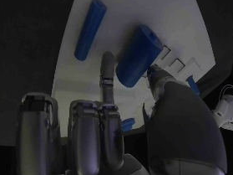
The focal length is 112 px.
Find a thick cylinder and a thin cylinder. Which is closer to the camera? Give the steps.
Thick cylinder: at (138, 55), depth ≈ 11.7 cm
Thin cylinder: at (91, 28), depth ≈ 9.1 cm
Depths: 9.1 < 11.7
Answer: thin cylinder
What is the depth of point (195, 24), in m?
0.137
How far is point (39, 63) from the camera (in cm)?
11.3
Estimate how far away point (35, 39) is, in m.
0.092
